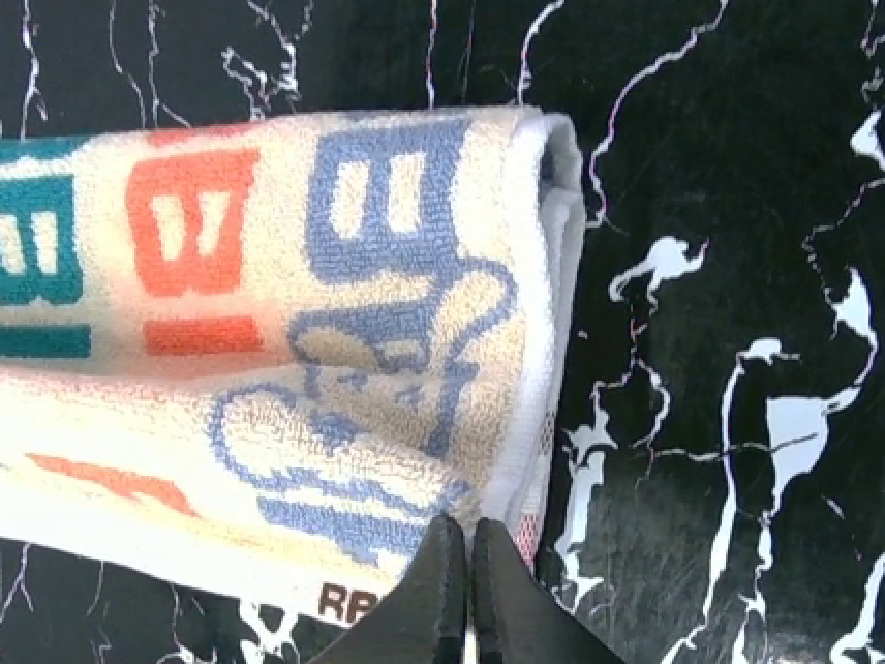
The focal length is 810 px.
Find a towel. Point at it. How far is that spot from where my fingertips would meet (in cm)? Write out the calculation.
Where the fingertips would meet: at (470, 540), depth ≈ 14.9 cm
Towel: at (211, 358), depth ≈ 20.4 cm
Forward = object depth − fingertip depth = 20.4 − 14.9 = 5.5 cm
Right of the fingertips ≈ -6.6 cm
Down from the fingertips ≈ -3.9 cm
Total distance = √(forward² + right² + down²) = √(5.5² + (-6.6)² + (-3.9)²) = 9.4 cm
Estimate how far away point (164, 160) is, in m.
0.201
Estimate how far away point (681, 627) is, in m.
0.197
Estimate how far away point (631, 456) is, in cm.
19.5
